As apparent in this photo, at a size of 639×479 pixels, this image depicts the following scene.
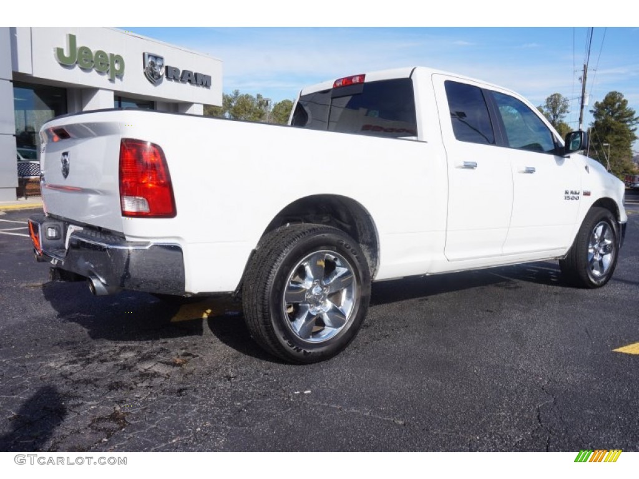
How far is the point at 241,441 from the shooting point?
2520 millimetres

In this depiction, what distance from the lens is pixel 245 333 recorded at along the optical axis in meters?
4.07

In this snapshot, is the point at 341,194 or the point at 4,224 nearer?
the point at 341,194

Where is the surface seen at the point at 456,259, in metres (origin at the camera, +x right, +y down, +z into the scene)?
(1.07, 0.15, 4.37)

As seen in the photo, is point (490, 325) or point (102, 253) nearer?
point (102, 253)

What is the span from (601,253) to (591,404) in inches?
133

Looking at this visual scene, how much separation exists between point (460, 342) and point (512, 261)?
4.28 ft

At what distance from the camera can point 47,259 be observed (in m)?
3.66

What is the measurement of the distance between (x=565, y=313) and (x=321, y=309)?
2.47 meters

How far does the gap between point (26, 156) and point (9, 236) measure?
10.7 m

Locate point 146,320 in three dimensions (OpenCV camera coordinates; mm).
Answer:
(-1342, 631, 4348)

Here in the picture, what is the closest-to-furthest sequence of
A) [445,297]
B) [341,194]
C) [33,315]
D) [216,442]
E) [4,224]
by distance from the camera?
1. [216,442]
2. [341,194]
3. [33,315]
4. [445,297]
5. [4,224]

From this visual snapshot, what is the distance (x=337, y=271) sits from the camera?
3.62m

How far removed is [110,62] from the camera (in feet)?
63.5

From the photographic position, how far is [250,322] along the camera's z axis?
3277 millimetres

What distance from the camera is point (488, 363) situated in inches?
140

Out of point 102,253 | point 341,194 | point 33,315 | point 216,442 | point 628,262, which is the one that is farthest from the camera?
point 628,262

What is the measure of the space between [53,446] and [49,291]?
10.1 feet

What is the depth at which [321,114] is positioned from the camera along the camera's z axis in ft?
16.7

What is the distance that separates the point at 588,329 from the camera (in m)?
4.37

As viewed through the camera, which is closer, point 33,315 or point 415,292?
point 33,315

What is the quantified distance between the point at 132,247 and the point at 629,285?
17.4ft

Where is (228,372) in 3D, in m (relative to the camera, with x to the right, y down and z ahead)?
(-0.54, 0.79, 3.33)
